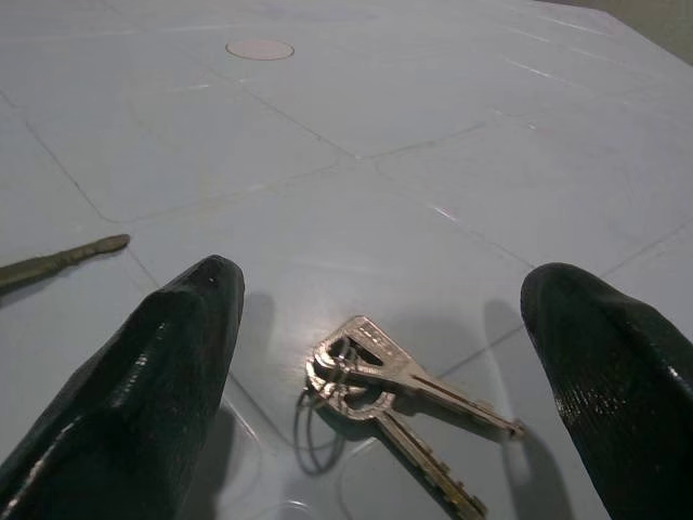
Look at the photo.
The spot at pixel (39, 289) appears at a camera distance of 0.129 m.
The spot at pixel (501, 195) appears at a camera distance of 0.195 m.
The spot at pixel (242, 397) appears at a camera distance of 0.111 m.
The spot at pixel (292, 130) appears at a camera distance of 0.223 m.
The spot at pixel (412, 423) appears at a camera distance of 0.111 m.
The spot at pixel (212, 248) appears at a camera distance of 0.150 m.
